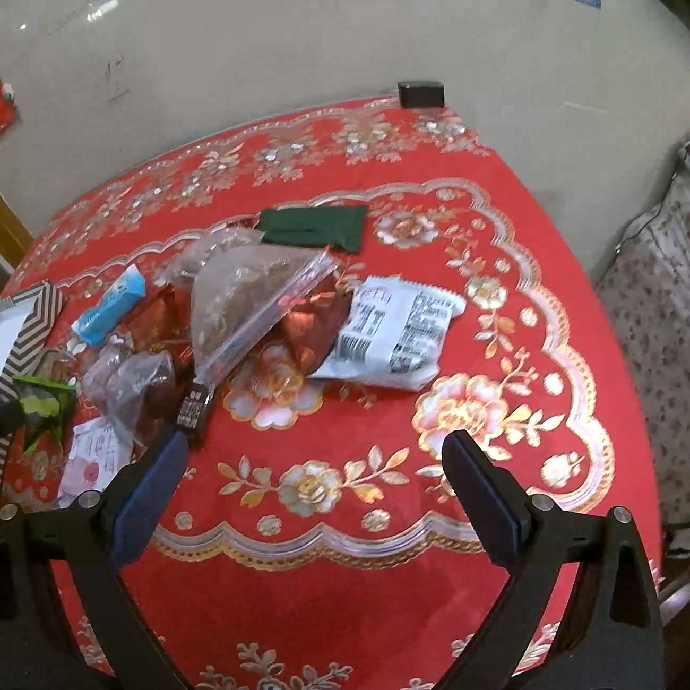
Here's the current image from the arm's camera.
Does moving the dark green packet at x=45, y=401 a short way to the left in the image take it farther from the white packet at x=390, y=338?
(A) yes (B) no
(A)
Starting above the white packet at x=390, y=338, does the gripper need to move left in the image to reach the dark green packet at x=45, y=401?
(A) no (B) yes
(B)
